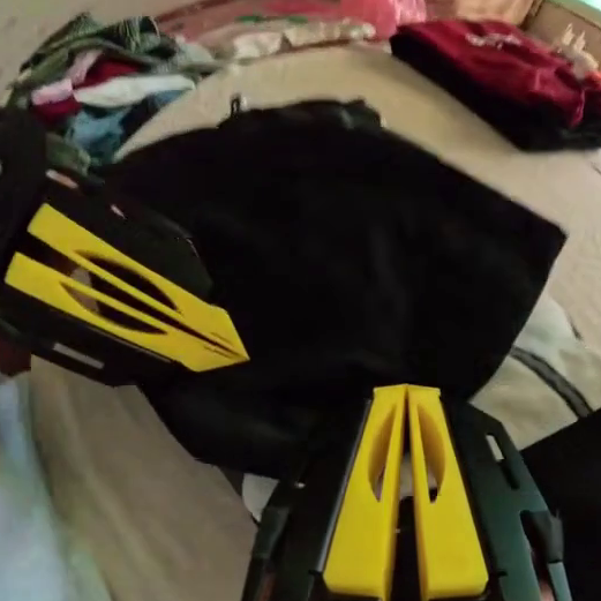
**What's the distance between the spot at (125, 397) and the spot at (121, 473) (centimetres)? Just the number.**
6

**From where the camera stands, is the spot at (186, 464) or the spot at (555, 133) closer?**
spot at (186, 464)

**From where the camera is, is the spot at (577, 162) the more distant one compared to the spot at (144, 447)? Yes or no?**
yes

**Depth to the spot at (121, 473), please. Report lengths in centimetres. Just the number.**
20

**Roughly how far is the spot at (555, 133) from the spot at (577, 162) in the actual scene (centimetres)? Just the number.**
8

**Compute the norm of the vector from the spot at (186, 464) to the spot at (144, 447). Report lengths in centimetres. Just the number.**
4

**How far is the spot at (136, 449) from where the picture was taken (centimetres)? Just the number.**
21

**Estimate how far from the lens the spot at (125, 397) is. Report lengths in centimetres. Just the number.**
23

